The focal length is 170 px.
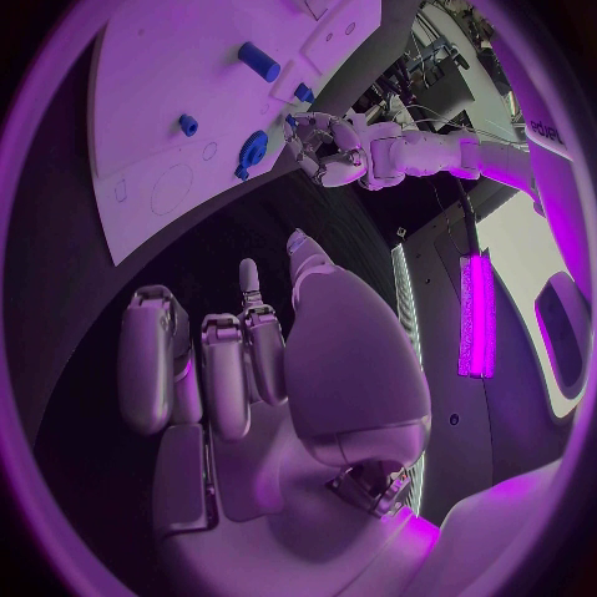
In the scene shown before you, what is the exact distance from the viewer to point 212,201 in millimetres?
305

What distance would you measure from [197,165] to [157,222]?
3.23 inches

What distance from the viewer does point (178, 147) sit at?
122mm

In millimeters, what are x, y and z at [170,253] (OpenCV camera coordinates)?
(-237, -66, 252)

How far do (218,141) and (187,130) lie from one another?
0.093 meters

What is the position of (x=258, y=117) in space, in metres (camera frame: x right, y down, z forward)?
(-0.059, -0.219, 0.193)

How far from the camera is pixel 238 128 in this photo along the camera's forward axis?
0.180m

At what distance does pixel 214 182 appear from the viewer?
0.232 metres

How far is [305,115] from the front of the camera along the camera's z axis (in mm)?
222

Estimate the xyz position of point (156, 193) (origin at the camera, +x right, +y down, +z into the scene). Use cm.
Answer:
(-16.3, -9.7, 13.7)

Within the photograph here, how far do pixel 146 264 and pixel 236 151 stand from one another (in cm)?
21.6

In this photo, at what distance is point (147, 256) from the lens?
204mm

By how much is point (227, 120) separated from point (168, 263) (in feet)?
0.718

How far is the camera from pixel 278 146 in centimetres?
32.8

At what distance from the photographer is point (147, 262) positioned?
0.213m

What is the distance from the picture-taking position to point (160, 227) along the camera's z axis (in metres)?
0.181
